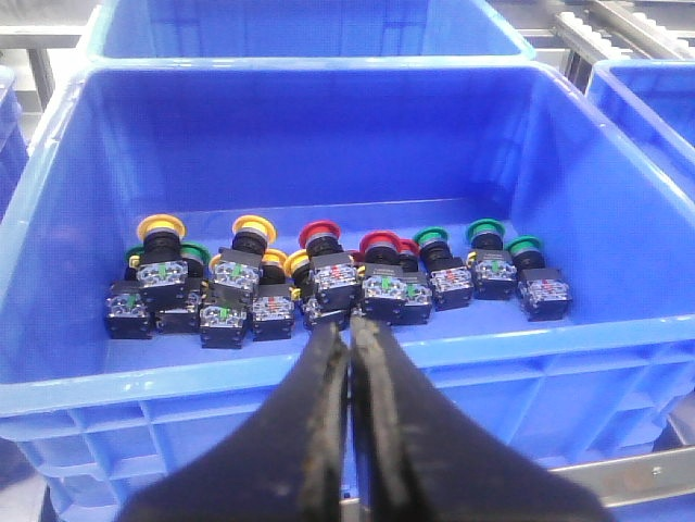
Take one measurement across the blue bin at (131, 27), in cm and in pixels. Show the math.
Actual size: about 42.5 cm
Edge pixels: (93, 29), (513, 29)
Apparent size = 513 - 93 = 420 px
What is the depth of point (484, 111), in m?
0.536
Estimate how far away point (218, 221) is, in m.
0.549
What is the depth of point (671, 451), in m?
0.384
